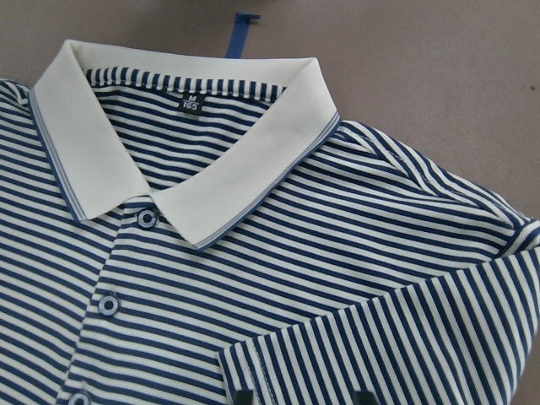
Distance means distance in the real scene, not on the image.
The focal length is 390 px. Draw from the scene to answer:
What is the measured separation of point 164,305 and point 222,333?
0.03 meters

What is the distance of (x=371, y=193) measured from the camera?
0.22m

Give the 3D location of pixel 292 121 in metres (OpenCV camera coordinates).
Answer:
(0.013, -0.047, 0.230)

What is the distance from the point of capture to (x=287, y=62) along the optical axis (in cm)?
24.2

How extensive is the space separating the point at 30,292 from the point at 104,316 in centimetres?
4.5

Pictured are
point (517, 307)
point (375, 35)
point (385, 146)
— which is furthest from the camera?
point (375, 35)

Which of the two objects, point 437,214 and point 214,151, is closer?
point 437,214

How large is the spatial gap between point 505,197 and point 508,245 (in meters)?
0.03

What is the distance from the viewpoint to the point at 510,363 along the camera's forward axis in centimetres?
18.4

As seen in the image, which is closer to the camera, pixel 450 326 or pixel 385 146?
pixel 450 326

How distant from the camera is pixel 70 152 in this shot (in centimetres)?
23.0

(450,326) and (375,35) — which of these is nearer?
(450,326)

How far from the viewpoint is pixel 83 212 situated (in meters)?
0.22

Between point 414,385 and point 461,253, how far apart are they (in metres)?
0.07

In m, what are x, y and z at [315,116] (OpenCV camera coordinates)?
(0.026, -0.050, 0.229)

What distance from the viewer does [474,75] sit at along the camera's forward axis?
241 millimetres

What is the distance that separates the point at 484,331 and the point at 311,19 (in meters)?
0.21

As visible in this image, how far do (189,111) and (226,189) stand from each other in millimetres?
56

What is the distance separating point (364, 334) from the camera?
0.20 meters

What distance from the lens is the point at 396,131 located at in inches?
9.23

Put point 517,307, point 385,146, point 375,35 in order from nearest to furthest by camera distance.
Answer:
point 517,307 < point 385,146 < point 375,35

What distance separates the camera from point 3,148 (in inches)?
9.47

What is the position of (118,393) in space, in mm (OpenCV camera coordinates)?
(-76, 97, 195)
